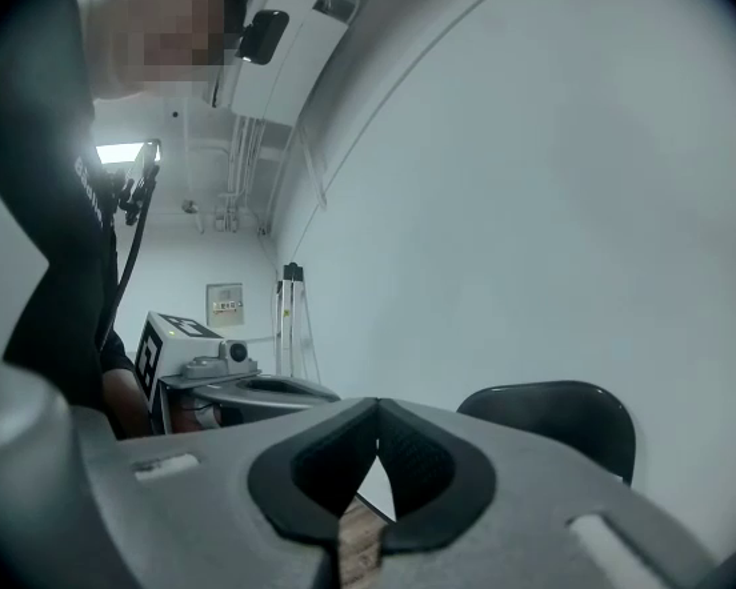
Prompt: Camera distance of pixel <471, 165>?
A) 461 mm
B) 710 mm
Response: A

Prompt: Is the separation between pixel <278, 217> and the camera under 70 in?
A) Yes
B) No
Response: B

